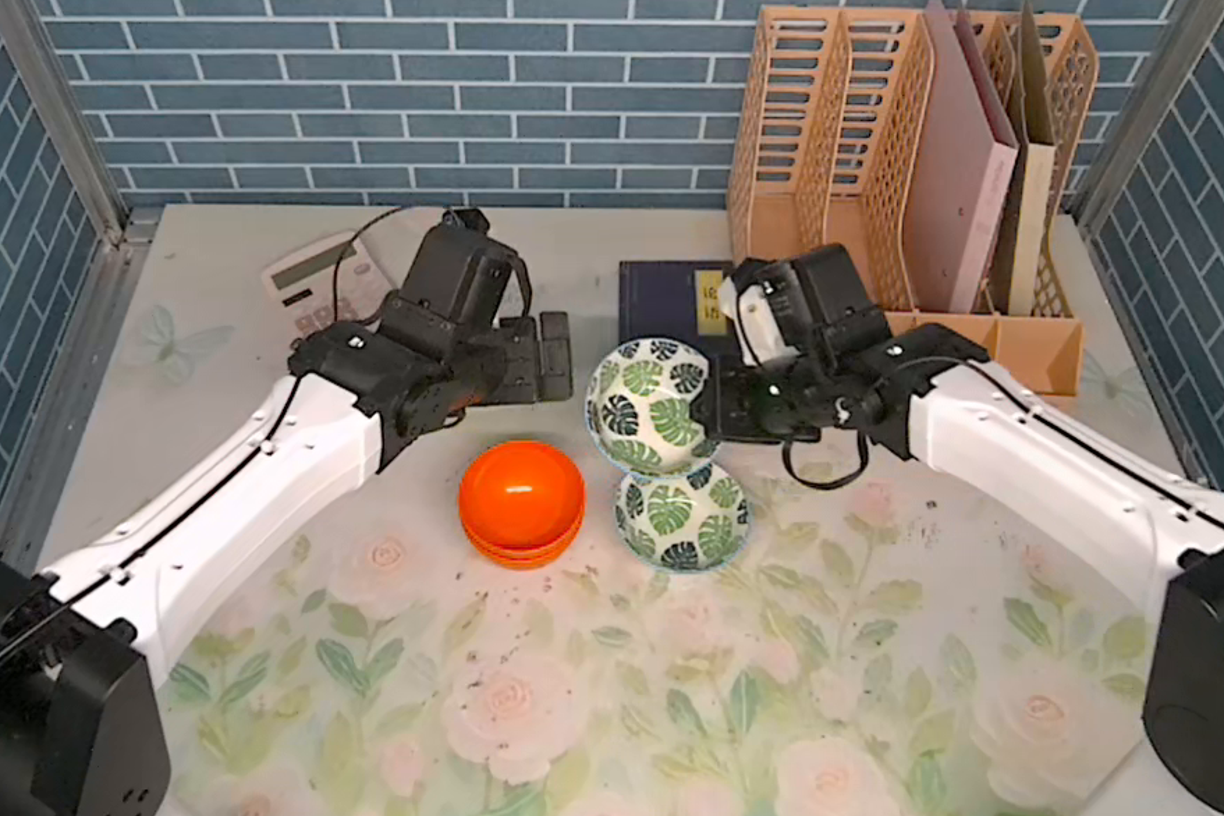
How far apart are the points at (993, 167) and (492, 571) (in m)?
0.569
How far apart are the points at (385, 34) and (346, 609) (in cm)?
57.8
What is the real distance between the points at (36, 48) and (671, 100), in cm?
67.3
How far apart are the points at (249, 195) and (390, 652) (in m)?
0.608
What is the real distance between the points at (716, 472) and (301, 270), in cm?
50.2
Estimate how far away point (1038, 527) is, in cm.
56.3
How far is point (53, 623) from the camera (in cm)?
43.7
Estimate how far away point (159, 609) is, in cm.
45.4
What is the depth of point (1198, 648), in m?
0.456
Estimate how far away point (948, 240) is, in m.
0.992
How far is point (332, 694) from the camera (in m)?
0.875
